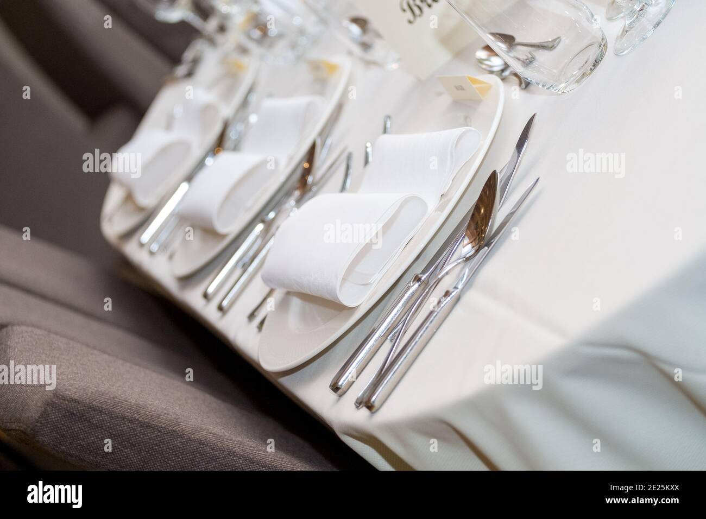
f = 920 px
quick q: the place card located at <465, 87> under 30 centimeters from the cam? Yes or no?
Answer: No.
I need the actual distance from the white plate located at <332, 318> to the spot at pixel <329, 107>, not the on-screen one. In centimeters, please. Tell me briefly.
Answer: Estimated: 32.4 centimeters.
the folded white napkin located at <367, 216> further than 100 centimeters from cam
Yes or no?
Answer: No.
The spot at pixel <329, 107>: how much farther than the spot at pixel <693, 110>? In centimeters, please. Tell me briefly.
Answer: Around 35.2 centimeters deeper.
